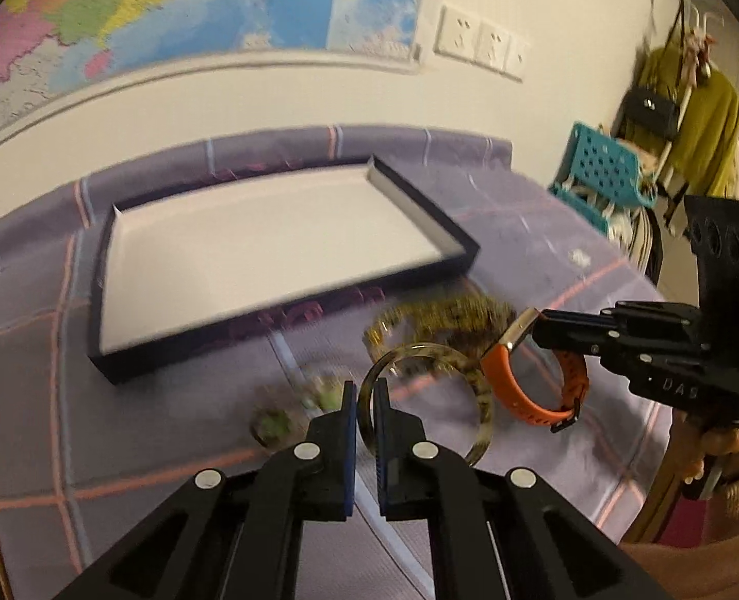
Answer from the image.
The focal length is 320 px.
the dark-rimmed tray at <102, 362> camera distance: 0.131m
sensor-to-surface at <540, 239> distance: 0.355m
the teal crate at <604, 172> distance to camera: 0.656m
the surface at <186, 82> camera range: 0.251m
